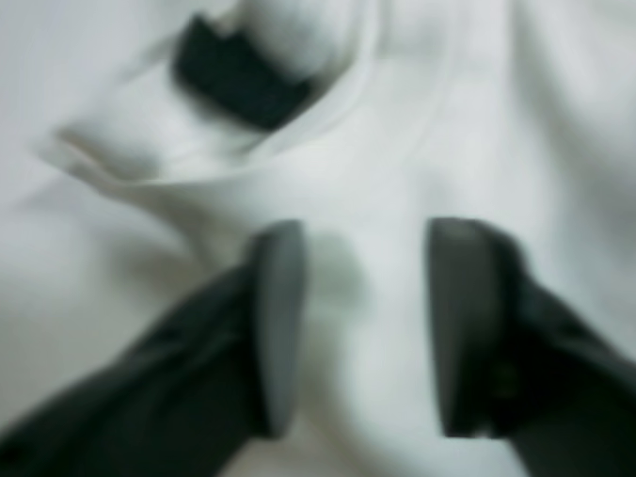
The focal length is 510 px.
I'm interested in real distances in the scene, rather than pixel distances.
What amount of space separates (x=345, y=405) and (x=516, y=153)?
0.408 ft

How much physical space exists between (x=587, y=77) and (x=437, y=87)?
63 mm

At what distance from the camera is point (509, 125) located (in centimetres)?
21.2

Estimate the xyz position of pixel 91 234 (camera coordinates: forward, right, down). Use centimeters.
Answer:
(22.6, -9.3, -0.1)

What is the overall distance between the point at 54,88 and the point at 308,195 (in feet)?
0.397

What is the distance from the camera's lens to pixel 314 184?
0.683 ft

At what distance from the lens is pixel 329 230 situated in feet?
0.677

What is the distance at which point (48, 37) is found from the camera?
0.782 feet

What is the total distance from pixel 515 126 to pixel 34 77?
204 millimetres

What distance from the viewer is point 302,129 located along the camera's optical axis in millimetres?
211

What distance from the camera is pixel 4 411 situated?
0.708ft

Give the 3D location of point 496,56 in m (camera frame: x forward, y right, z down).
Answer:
(0.216, 0.076, -0.077)

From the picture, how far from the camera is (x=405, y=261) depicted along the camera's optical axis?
204 millimetres

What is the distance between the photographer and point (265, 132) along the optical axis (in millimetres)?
214

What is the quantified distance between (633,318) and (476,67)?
0.122 metres

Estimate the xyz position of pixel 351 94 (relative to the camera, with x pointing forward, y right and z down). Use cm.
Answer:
(21.4, 1.4, -5.8)

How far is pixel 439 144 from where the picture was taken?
0.212 metres
